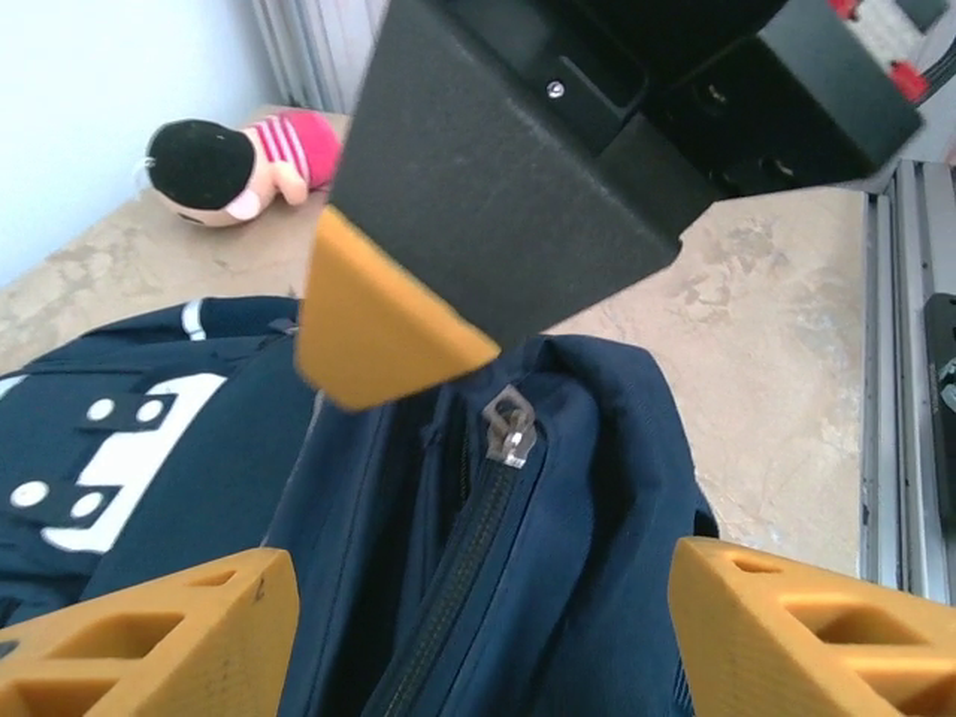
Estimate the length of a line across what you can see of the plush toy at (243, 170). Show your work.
Physical size ≈ 8.3 cm
Endpoints: (239, 131), (248, 220)
Apparent size = √((248 - 239)² + (220 - 131)²) = 89 px
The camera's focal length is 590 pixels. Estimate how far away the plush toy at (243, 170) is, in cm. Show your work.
Distance from the camera = focal length × physical size / apparent size = 590 × 8.3 / 89 = 55.0 cm
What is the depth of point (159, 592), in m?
0.076
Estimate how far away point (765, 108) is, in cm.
6.6
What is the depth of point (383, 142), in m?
0.081
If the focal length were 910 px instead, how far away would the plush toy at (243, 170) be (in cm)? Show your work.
Distance from the camera = focal length × physical size / apparent size = 910 × 8.3 / 89 = 84.9 cm
